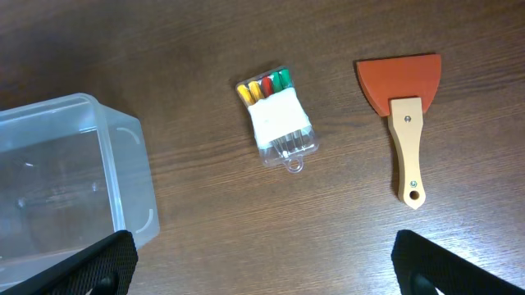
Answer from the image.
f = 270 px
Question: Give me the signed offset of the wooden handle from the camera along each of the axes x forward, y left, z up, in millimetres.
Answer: (311, -171, 33)

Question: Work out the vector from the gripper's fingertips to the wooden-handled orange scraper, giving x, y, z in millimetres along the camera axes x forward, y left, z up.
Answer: (225, -167, 115)

